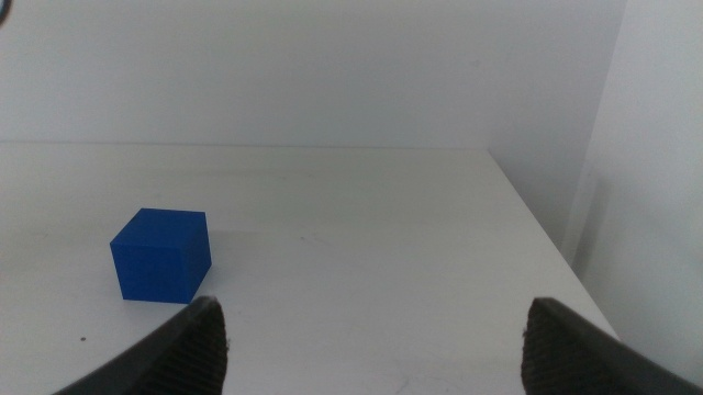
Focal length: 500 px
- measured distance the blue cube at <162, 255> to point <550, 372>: 0.30 m
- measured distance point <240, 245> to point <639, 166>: 0.45 m
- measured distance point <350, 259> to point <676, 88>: 0.38 m
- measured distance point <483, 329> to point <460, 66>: 0.36 m
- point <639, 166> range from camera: 0.56 m
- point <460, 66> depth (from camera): 0.61 m
